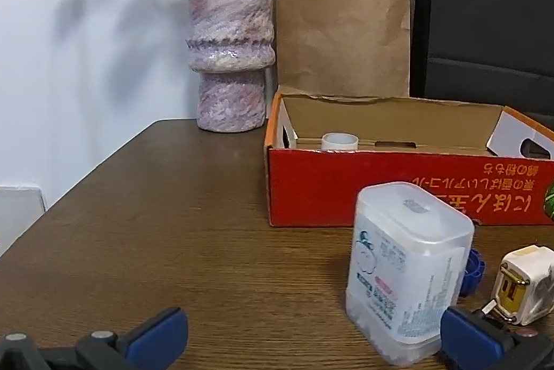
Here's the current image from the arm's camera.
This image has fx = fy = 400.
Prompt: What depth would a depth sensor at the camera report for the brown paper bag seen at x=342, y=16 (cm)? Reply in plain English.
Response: Relative to the camera, the brown paper bag seen at x=342, y=16 sits at a depth of 53.8 cm.

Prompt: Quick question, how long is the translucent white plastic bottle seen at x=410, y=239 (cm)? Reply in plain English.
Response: Measured along its longest side, the translucent white plastic bottle seen at x=410, y=239 is about 9.7 cm.

